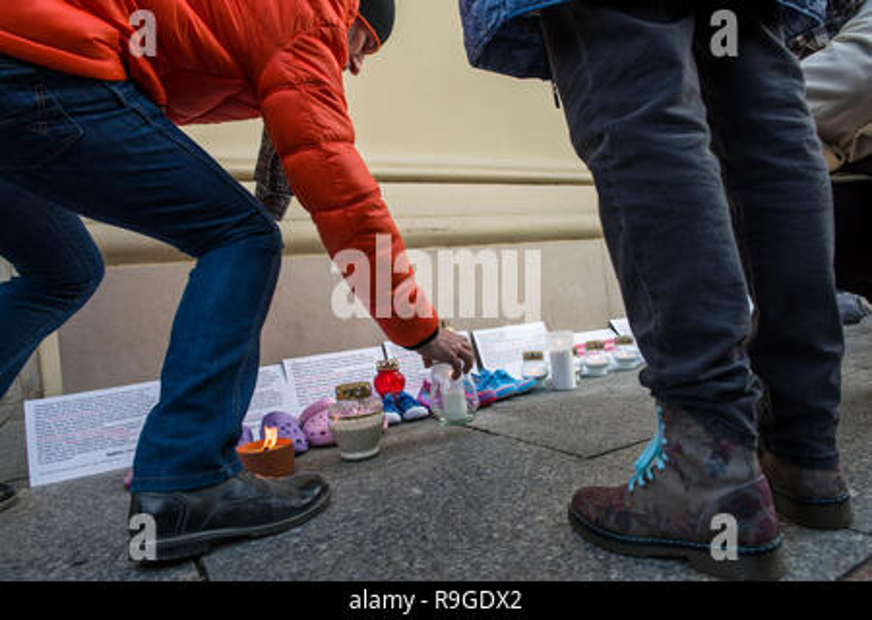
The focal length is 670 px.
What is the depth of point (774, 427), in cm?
81.5
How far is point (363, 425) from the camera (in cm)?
127.8
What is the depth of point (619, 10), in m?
0.694
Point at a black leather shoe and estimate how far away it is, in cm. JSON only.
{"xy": [219, 514], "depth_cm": 88.3}
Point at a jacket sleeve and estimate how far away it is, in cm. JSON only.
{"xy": [338, 177], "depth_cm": 91.3}
